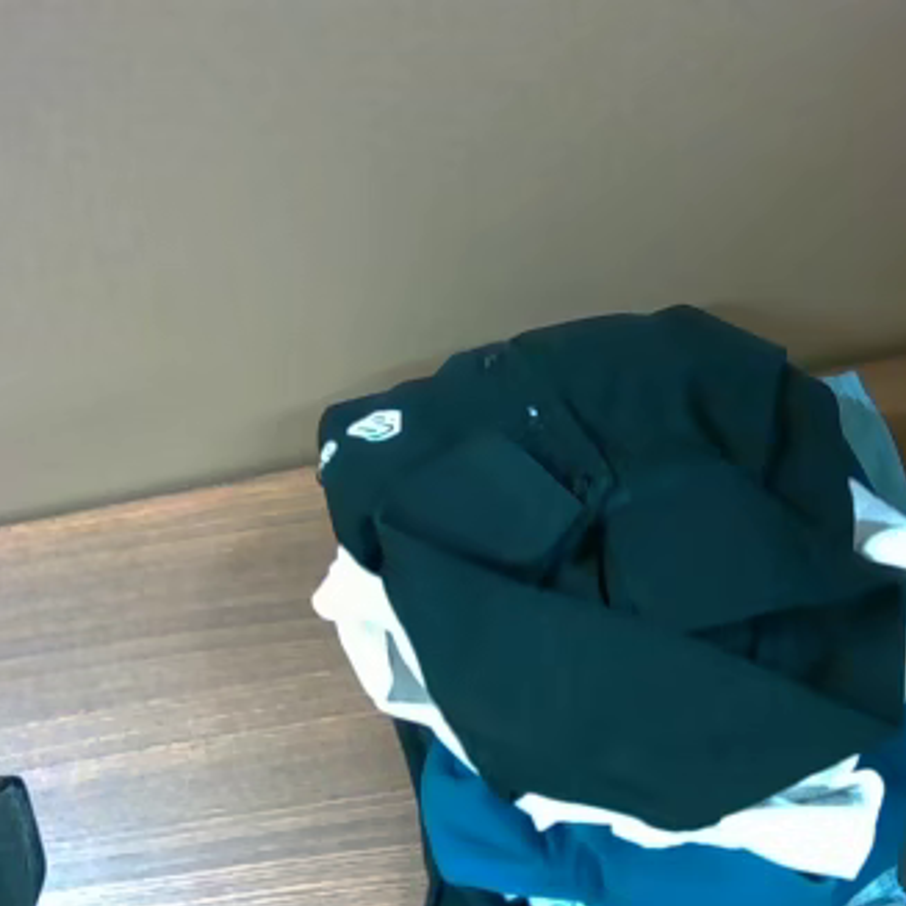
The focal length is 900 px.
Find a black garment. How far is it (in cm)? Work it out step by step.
Position in the image: (594, 516)
Opposite edges: (529, 334), (728, 809)
Size in pixels = √((728 - 529)² + (809 - 334)²) = 515 px
Real size ≈ 20.6 cm
Depth = focal length · real size / size in pixels = 900 · 20.6 / 515 = 36.0 cm
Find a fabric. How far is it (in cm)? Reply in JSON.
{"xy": [699, 890], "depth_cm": 31.1}
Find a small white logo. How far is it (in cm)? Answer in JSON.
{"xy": [378, 428], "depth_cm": 37.1}
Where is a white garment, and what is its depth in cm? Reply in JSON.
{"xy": [804, 829], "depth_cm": 29.8}
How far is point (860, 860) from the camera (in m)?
0.295
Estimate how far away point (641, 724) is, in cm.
30.3
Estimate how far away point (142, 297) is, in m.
0.430
